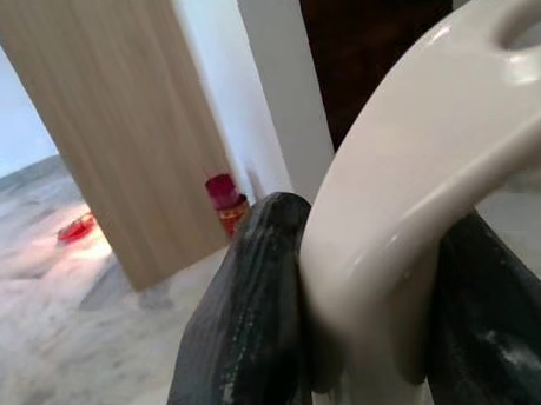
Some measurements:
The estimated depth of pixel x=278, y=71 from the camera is 106.0 cm.
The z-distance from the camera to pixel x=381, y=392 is 7.3 cm.
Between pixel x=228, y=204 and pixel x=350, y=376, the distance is 132.0 cm.
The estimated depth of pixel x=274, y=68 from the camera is 105.5 cm.
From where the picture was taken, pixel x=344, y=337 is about 6.5 cm away.
